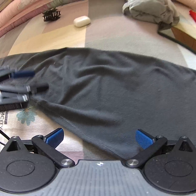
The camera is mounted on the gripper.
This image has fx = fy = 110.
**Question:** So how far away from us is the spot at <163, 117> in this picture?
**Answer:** 0.161 m.

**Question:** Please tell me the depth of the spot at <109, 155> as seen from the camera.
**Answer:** 0.156 m.

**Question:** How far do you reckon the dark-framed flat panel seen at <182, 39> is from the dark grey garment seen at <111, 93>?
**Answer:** 0.265 m.

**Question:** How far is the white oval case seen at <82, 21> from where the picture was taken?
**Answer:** 0.276 m.

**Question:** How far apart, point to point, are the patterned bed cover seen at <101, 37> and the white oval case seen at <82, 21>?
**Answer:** 0.098 m.

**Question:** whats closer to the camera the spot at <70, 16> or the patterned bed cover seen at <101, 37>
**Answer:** The patterned bed cover seen at <101, 37>.

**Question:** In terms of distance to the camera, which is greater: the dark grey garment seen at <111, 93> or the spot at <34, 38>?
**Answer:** The spot at <34, 38>.

